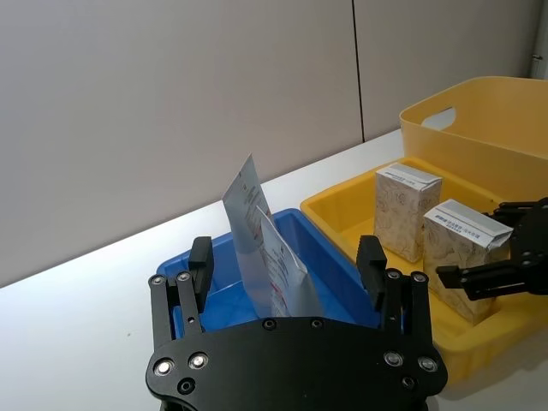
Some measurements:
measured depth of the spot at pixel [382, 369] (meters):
0.104
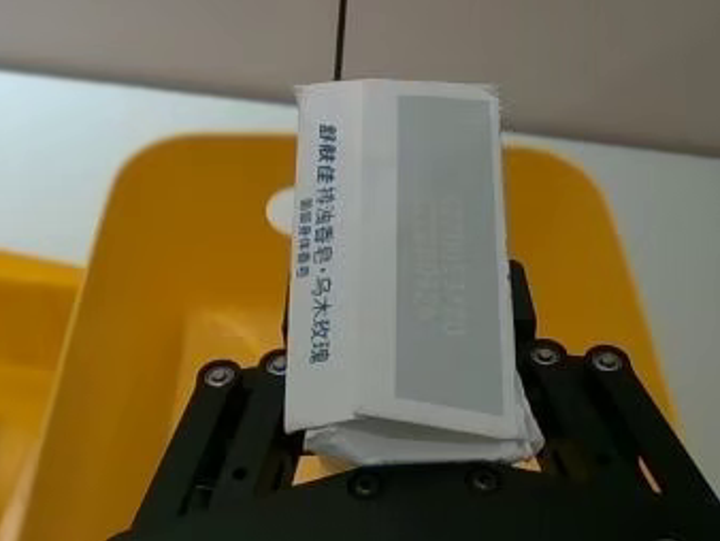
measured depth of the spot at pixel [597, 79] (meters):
0.471
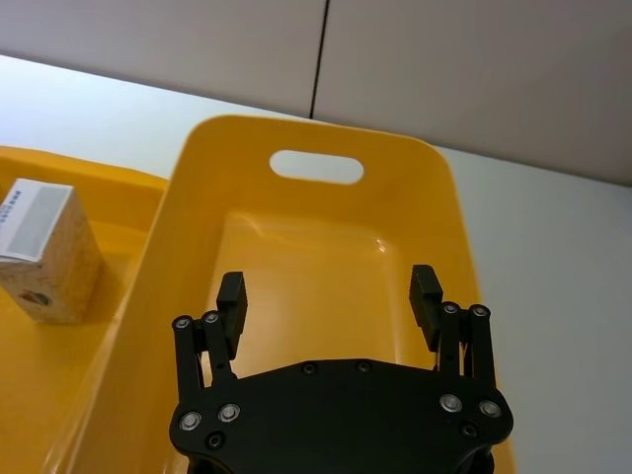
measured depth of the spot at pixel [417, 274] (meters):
0.175
